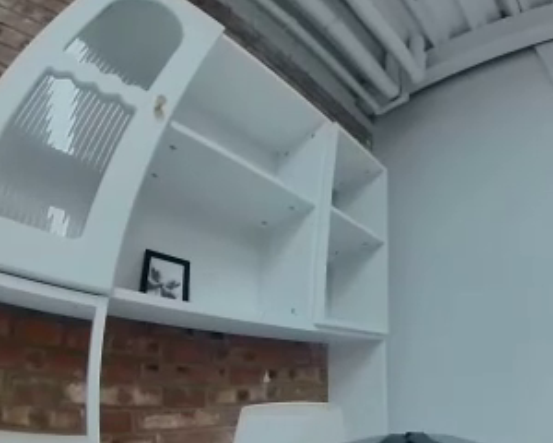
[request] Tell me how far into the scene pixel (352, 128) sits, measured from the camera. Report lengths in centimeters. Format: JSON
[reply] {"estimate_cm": 159}
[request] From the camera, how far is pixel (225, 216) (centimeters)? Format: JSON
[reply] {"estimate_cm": 84}
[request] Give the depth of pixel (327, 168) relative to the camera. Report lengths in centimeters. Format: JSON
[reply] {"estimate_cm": 80}
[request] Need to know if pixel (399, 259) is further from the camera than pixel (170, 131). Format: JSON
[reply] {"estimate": true}
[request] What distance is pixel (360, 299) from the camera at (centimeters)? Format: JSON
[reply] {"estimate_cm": 85}
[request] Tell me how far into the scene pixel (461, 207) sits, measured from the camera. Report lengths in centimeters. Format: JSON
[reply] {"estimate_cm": 100}
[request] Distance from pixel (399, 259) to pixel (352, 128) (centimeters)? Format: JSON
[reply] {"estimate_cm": 83}
